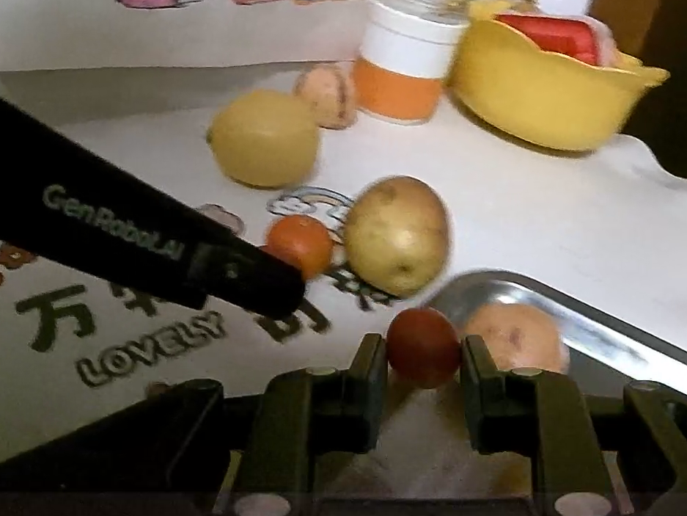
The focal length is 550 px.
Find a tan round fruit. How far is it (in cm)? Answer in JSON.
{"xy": [264, 140], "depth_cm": 27.8}
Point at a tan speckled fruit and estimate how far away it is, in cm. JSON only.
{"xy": [325, 87], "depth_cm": 38.1}
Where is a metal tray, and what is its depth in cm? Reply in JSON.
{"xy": [610, 352], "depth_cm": 25.4}
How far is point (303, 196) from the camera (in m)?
0.31
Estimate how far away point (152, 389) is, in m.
0.17
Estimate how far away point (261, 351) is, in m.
0.20
